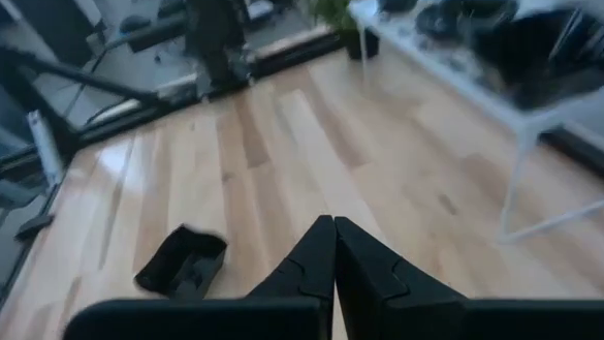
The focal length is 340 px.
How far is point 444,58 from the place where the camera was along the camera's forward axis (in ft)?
1.014

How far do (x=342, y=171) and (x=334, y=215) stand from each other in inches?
3.01

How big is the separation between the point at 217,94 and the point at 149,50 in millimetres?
529

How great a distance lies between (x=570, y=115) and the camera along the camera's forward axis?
0.750 ft

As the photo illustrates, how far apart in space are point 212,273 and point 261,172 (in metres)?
0.168

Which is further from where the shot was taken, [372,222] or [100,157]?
[100,157]

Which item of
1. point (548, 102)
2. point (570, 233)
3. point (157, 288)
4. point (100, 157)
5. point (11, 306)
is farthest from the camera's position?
point (100, 157)

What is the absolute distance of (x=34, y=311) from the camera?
408 mm

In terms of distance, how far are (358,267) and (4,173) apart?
0.914 m

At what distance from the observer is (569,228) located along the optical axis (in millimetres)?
318

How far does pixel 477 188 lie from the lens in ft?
1.232

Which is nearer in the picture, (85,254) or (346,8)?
(85,254)

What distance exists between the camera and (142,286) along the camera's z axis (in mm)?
360

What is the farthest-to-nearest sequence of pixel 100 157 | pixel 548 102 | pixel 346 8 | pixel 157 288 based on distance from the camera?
pixel 100 157
pixel 346 8
pixel 157 288
pixel 548 102

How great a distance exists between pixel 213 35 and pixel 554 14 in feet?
1.904

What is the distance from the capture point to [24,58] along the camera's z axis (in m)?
0.615

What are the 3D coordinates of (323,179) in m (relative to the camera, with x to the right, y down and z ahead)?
(0.029, 0.012, 0.445)

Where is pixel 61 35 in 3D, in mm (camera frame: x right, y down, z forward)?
(-2018, -1126, 2796)

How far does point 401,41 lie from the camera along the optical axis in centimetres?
36.9

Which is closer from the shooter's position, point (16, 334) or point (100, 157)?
point (16, 334)

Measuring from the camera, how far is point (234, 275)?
37.1 cm

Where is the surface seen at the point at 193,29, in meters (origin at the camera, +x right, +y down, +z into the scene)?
(-0.212, -0.274, 0.654)

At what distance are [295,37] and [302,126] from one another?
1.130 ft
